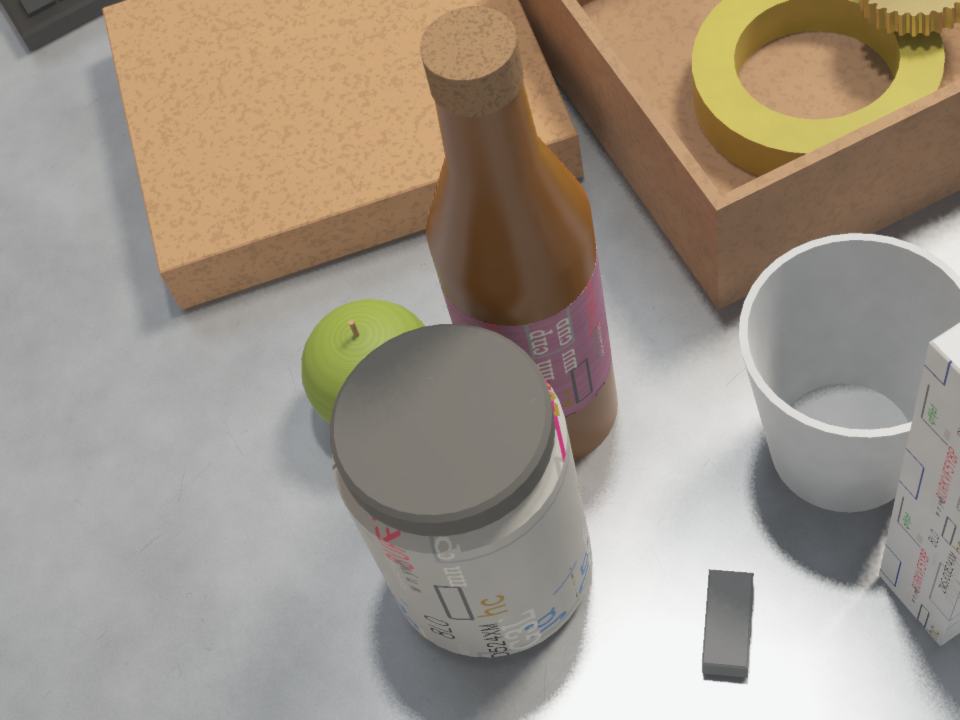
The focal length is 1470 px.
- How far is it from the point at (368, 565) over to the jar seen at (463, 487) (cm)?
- Around 14.7 centimetres
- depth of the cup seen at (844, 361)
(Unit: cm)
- Around 61.3 centimetres
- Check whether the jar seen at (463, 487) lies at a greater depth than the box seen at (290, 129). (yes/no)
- No
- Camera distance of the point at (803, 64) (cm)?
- Around 71.7 centimetres
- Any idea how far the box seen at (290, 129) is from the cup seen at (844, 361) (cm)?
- Around 28.3 centimetres
